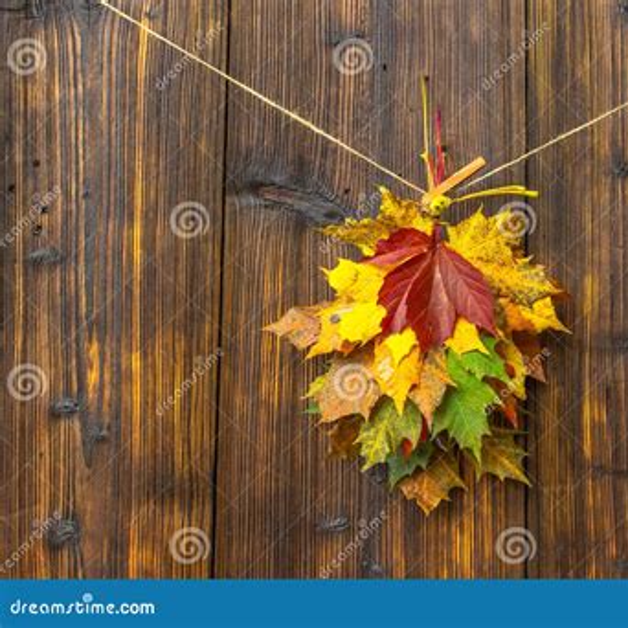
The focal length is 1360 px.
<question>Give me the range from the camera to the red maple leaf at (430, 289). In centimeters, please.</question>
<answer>109.6 cm</answer>
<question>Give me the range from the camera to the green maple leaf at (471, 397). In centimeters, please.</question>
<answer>110.3 cm</answer>
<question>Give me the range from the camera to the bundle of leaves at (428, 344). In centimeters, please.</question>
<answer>109.5 cm</answer>
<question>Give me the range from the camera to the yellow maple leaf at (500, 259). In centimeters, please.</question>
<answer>111.2 cm</answer>
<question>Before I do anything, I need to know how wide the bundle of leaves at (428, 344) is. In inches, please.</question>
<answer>9.7 in</answer>
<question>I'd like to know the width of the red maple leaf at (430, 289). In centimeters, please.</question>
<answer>8.2 cm</answer>
